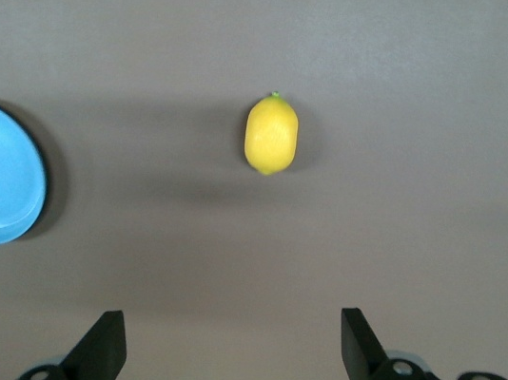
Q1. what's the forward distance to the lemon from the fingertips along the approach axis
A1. 23cm from the fingertips.

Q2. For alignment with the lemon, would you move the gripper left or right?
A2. Right.

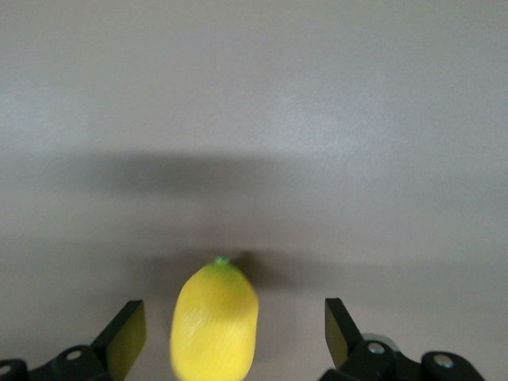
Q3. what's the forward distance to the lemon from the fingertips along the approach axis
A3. 2cm from the fingertips.

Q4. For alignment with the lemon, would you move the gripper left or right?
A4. Left.

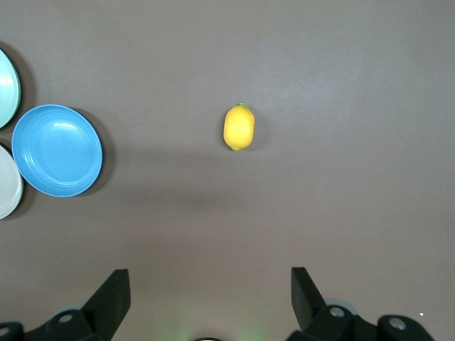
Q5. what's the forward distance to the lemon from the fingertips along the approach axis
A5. 36cm from the fingertips.

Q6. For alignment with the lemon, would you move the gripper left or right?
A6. Right.

